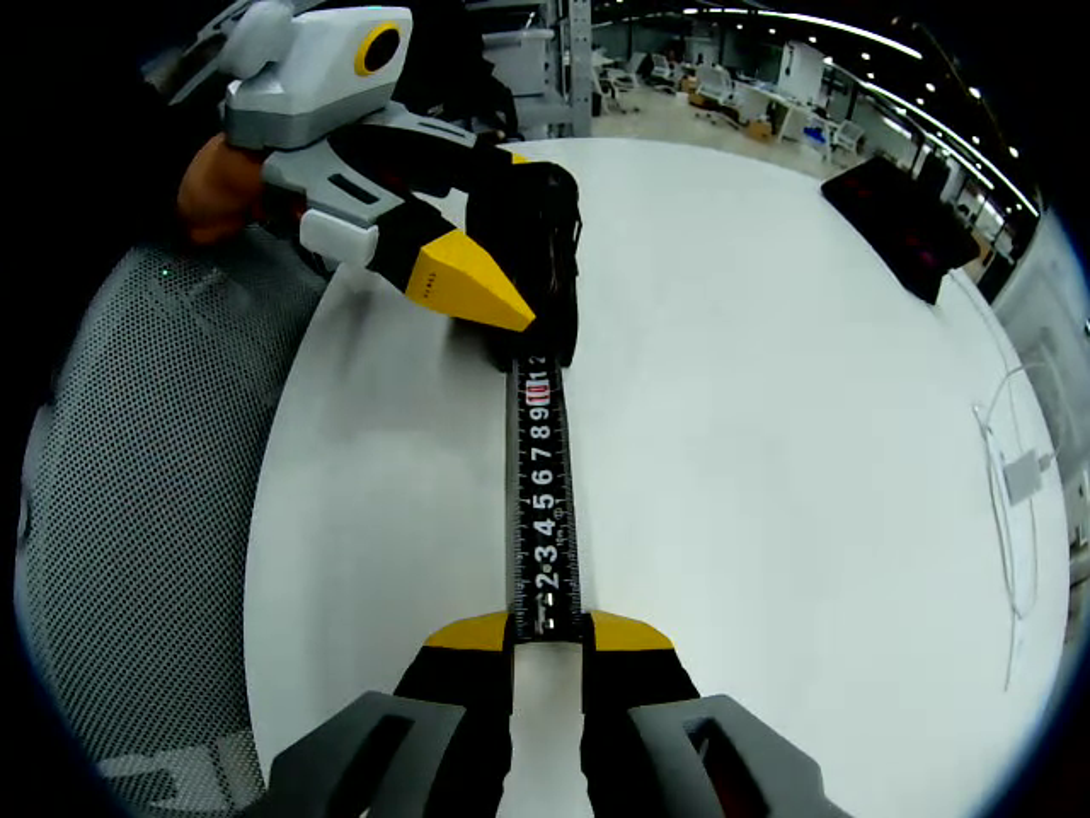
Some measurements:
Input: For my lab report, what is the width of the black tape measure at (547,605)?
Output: Maybe 0.9 inches.
